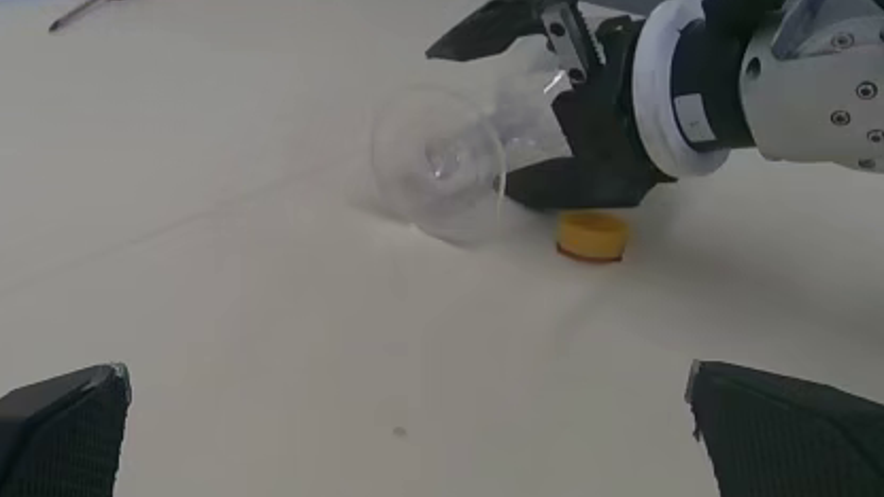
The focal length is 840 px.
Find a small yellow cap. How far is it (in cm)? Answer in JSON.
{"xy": [589, 238], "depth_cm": 35.4}
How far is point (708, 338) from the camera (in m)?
0.31
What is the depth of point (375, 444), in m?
0.26
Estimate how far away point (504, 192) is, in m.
0.39
